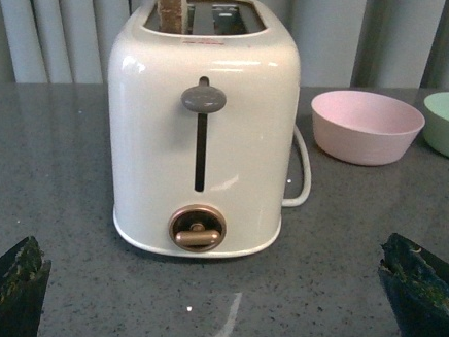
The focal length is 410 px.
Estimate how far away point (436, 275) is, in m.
0.080
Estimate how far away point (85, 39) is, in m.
0.620
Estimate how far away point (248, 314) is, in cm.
26.9
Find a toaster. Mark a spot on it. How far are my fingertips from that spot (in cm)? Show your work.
Where the fingertips would meet: at (204, 241), depth: about 10.2 cm
Toaster: at (204, 99), depth: about 21.4 cm
Forward = object depth - fingertip depth = 21.4 - 10.2 = 11.2 cm
Right of the fingertips: about 1.0 cm
Down from the fingertips: about -5.0 cm
Straight-line distance = sqrt(forward^2 + right^2 + down^2) = sqrt(11.2^2 + 1.0^2 + (-5.0)^2) = 12.3 cm
